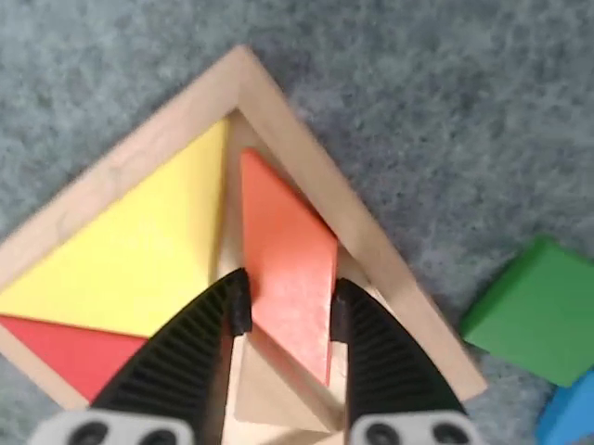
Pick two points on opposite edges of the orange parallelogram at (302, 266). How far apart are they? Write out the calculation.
Real span ≈ 2.5 cm
Endpoints: (247, 269), (336, 265)
Apparent span = sqrt((336 - 247)^2 + (269 - 265)^2) = 89 px
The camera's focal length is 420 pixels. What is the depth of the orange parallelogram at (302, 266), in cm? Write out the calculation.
Depth = focal length * real span / apparent span = 420 * 2.5 / 89 = 11.8 cm
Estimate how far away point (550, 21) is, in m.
0.096
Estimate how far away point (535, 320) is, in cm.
11.7
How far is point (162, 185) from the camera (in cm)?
11.0
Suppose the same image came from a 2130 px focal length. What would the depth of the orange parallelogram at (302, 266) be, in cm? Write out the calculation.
Depth = focal length * real span / apparent span = 2130 * 2.5 / 89 = 59.8 cm
